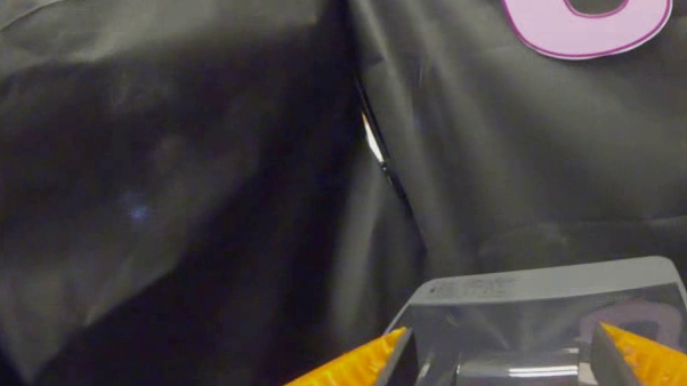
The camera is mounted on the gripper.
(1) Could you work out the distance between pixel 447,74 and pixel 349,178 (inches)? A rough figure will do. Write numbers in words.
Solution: Three inches
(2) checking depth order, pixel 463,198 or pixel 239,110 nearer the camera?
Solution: Pixel 239,110
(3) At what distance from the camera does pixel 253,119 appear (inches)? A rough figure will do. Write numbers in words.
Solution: Six inches
